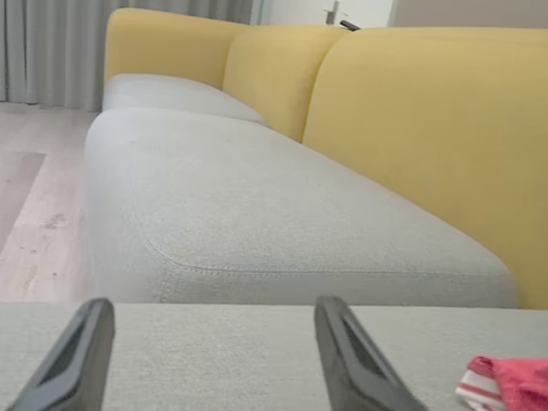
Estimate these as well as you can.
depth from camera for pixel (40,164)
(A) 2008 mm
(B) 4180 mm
A
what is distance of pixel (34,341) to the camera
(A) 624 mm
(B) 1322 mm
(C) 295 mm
C
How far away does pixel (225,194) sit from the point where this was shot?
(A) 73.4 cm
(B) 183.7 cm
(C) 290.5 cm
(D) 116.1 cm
A
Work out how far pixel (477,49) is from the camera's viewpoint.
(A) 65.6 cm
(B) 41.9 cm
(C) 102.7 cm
C
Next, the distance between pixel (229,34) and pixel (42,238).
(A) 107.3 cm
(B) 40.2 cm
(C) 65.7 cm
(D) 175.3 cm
D
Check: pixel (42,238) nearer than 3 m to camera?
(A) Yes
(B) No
A
